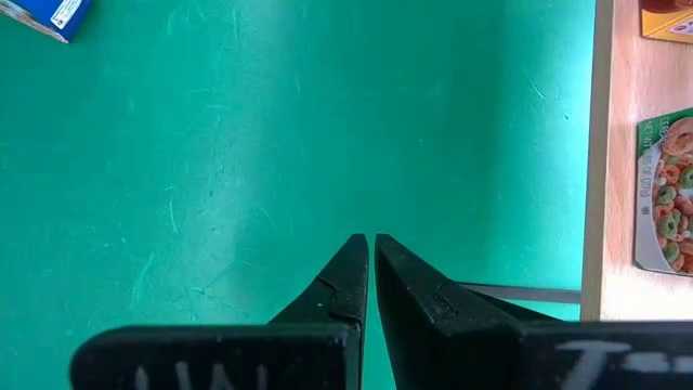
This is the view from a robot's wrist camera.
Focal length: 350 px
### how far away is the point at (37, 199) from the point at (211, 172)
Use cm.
12.2 centimeters

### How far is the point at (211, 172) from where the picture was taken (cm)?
27.6 centimeters

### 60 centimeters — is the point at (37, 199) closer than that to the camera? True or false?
true

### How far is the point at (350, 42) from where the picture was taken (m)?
0.306 meters

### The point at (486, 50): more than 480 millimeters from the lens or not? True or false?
false

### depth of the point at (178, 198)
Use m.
0.271 meters

